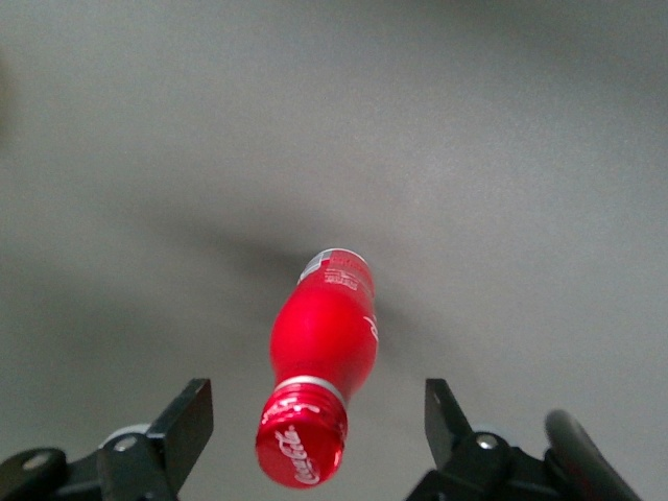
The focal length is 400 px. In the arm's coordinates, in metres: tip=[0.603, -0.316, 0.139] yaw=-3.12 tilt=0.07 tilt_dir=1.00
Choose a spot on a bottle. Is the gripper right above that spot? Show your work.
Bottle: at (325, 334)
Spot straight below the gripper: (313, 389)
Offset right in the image ≈ 0.004 m
Offset up in the image ≈ 0.021 m
Image right, in the arm's axes = (cos(yaw), sin(yaw)) = (cos(-3.12), sin(-3.12)) = (-1.000, -0.022)
Image up, in the arm's axes = (-sin(yaw), cos(yaw)) = (0.022, -1.000)
Move = offset right * image right + offset up * image up = 0.004 * (-1.000, -0.022) + 0.021 * (0.022, -1.000) = (-0.004, -0.021) m
Goal = tip + move = (0.603, -0.316) + (-0.004, -0.021) = (0.599, -0.337) m
Length of the move = sqrt((-0.004)^2 + (-0.021)^2) = 0.021 m
Lined up (within 0.02 m)? 0.021 >= 0.02, so no
